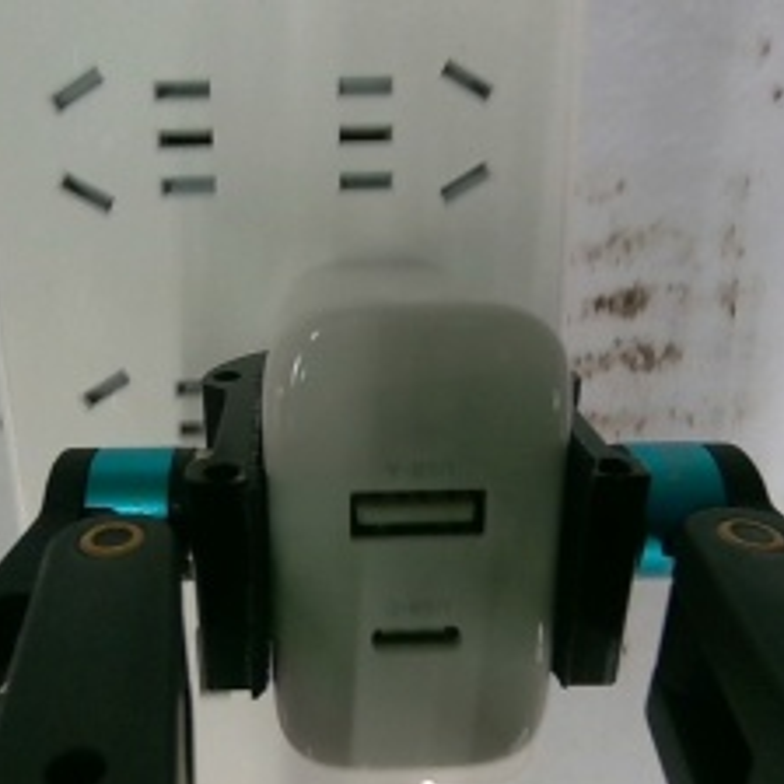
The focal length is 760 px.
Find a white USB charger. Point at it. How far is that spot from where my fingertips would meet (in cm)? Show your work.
Where the fingertips would meet: at (370, 463), depth: about 11.2 cm
White USB charger: at (418, 526), depth: about 8.3 cm
Ahead = object depth - fingertip depth = 8.3 - 11.2 = -2.9 cm
Right of the fingertips: about 0.3 cm
Down from the fingertips: about 0.5 cm
Distance = sqrt(ahead^2 + right^2 + down^2) = sqrt((-2.9)^2 + 0.3^2 + 0.5^2) = 3.0 cm
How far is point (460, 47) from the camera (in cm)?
10.3
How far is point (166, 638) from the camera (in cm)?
6.1
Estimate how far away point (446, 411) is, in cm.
8.0
